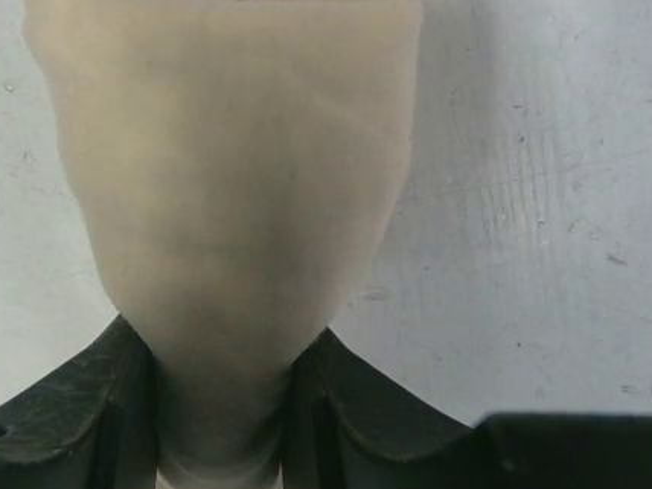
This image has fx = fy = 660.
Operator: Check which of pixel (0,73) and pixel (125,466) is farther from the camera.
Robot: pixel (0,73)
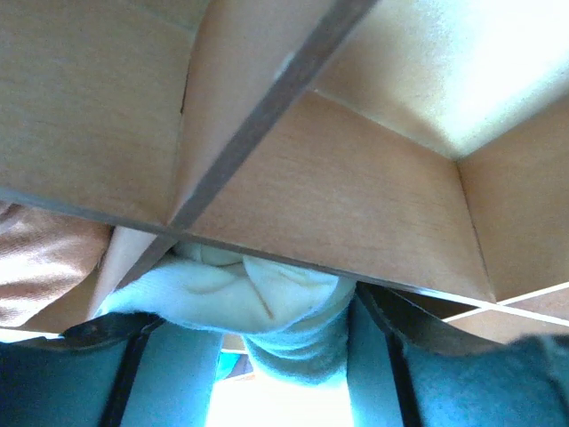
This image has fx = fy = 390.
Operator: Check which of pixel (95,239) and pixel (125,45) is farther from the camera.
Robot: pixel (95,239)
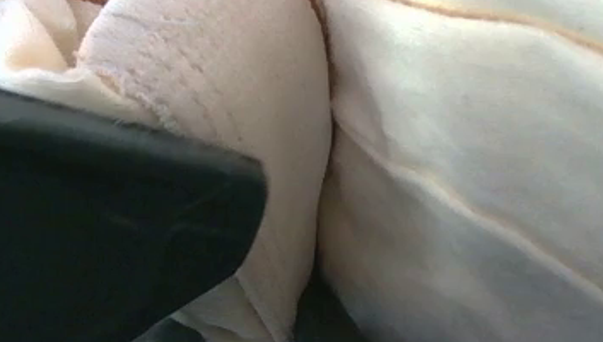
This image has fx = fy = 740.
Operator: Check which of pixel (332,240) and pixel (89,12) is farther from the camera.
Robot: pixel (332,240)
